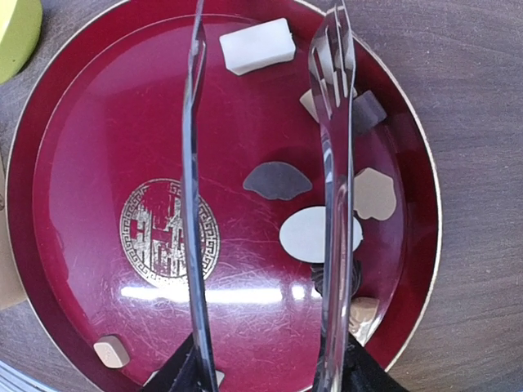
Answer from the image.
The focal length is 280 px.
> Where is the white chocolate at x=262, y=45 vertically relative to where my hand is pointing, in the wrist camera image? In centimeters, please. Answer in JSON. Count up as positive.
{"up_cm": 10}
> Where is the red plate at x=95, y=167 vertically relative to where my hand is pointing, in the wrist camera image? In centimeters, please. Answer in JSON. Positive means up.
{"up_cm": 4}
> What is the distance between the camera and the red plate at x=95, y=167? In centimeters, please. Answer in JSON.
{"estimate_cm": 16}
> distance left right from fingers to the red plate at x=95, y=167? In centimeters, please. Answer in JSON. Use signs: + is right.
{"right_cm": -12}
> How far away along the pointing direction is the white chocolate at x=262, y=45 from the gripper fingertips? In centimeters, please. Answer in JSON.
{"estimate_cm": 8}
